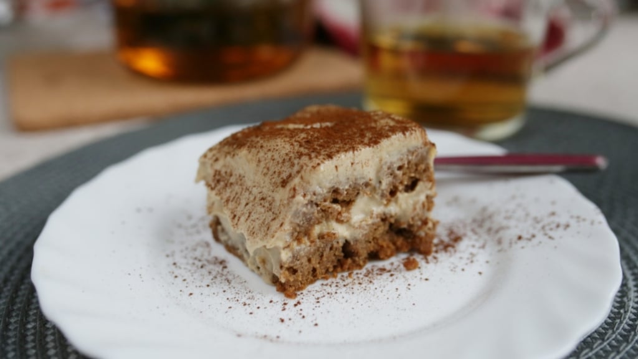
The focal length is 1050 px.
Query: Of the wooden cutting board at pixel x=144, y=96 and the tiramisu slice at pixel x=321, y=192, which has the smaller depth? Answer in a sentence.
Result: The tiramisu slice sits closer.
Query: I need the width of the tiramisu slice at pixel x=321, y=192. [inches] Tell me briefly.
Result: Around 2.9 inches, I'd say.
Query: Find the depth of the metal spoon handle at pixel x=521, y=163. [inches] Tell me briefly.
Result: Somewhere near 15.1 inches.
